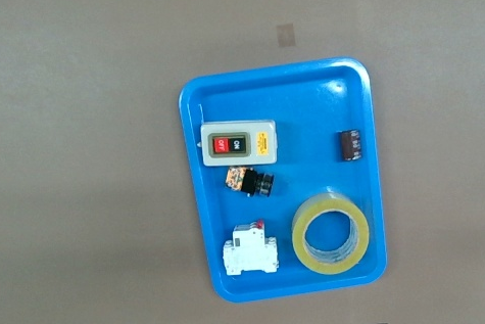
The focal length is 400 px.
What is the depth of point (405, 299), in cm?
64.3
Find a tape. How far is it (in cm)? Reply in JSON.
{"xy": [332, 233], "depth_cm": 61.6}
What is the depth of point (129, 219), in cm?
59.8
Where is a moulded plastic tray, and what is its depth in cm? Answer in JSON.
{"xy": [196, 152], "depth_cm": 54.9}
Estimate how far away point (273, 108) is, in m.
0.573
